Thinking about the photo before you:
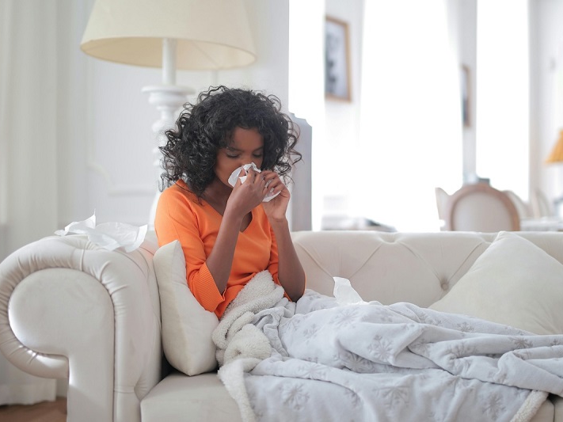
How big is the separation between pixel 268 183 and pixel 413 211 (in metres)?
3.35

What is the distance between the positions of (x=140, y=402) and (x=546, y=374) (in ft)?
2.70

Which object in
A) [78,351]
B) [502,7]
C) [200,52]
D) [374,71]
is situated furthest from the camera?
[502,7]

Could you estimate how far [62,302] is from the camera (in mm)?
1305

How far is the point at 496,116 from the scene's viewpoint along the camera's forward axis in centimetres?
726

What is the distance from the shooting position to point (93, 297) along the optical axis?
1.31 metres

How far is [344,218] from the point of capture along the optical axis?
4295 millimetres

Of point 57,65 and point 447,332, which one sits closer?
point 447,332

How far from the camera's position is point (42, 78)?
2.65m

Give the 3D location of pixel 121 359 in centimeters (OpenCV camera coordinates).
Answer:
(-32, 30, 131)

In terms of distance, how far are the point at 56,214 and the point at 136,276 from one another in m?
1.47

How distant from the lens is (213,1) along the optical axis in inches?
89.7

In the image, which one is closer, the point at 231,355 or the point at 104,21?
the point at 231,355

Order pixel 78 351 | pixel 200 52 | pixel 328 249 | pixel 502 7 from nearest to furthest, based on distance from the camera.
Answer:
pixel 78 351
pixel 328 249
pixel 200 52
pixel 502 7

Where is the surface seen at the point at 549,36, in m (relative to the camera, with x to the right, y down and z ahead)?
(3.18, -2.07, 7.67)

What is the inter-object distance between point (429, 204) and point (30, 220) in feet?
10.9

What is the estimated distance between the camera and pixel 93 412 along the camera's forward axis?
1.31m

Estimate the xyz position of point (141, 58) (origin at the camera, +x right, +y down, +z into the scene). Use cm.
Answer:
(-56, -60, 259)

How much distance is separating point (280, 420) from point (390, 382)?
0.75ft

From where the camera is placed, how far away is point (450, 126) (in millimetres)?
5567

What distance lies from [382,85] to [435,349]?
3.36 metres

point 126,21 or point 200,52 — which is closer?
point 126,21

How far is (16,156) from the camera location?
253cm
